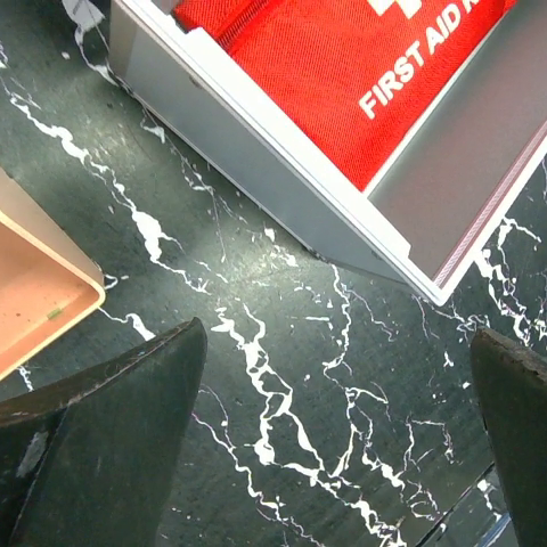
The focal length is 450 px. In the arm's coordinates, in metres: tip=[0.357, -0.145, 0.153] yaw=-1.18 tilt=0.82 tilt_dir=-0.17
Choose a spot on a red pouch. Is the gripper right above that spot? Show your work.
Red pouch: at (354, 68)
Going straight down, the gripper lands at: (226, 268)
Error right in the image ≈ 0.066 m
Error up in the image ≈ 0.111 m
Image right, in the arm's axes = (cos(yaw), sin(yaw)) = (cos(-1.18), sin(-1.18)) = (0.381, -0.925)
Image up, in the arm's axes = (-sin(yaw), cos(yaw)) = (0.925, 0.381)
Move = error right × image right + error up × image up = 0.066 × (0.381, -0.925) + 0.111 × (0.925, 0.381) = (0.128, -0.019) m
Goal = tip + move = (0.357, -0.145) + (0.128, -0.019) = (0.485, -0.164) m
Distance to move = √(0.128² + (-0.019)²) = 0.129 m
Lined up (within 0.02 m)? 0.129 ≥ 0.02, so no
